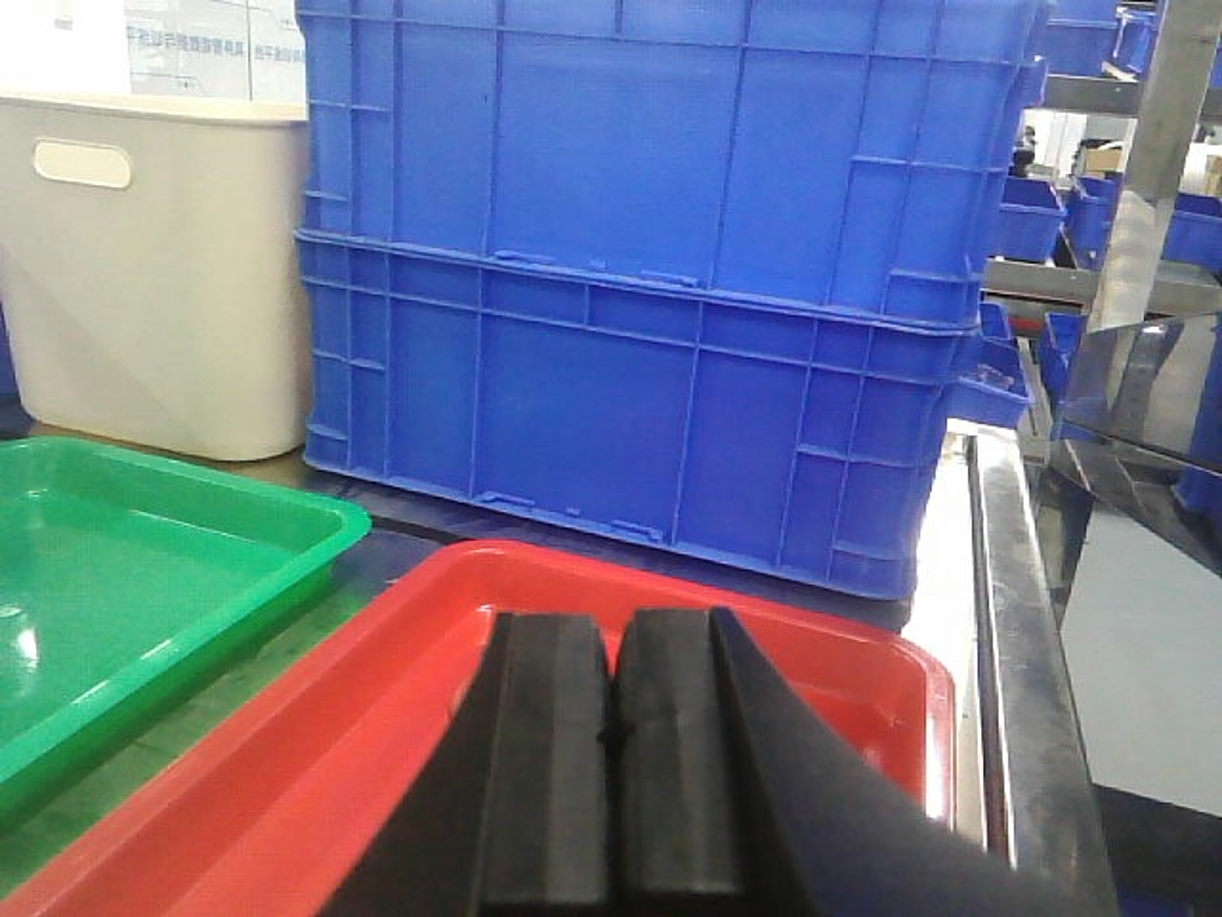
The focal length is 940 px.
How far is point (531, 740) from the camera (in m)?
0.09
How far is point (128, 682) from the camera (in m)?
0.37
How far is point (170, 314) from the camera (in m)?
0.61
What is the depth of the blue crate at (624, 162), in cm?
53.6
